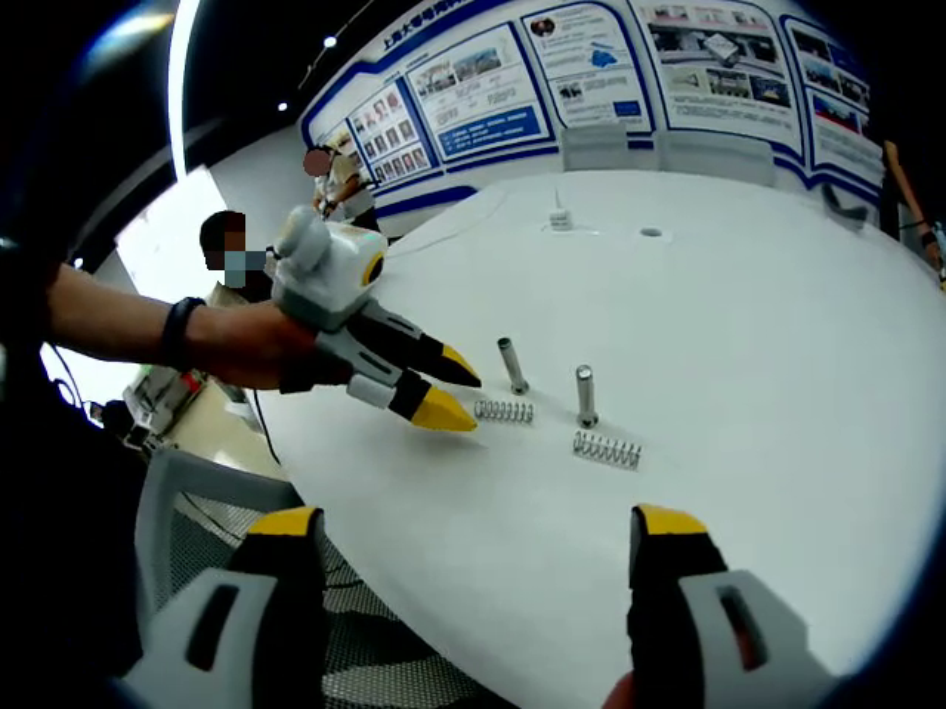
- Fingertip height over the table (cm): 8.6
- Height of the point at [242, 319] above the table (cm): 17.5
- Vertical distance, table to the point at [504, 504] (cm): 0.0
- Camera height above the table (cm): 21.1
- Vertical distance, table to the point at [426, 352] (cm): 6.3
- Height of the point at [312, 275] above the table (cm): 17.5
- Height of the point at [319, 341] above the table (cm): 13.4
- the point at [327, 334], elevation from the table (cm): 13.4
